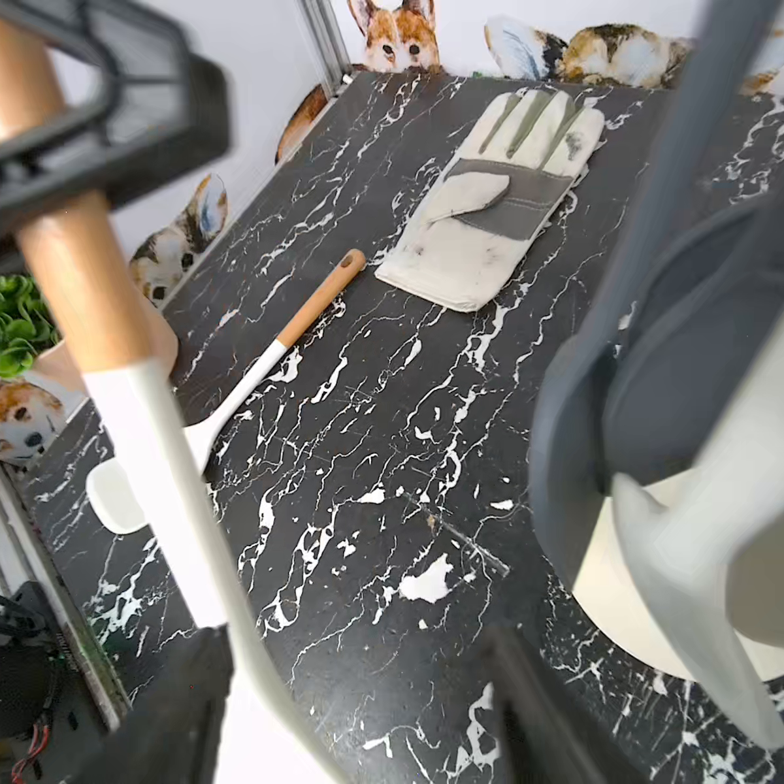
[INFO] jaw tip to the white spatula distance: 0.399 m.
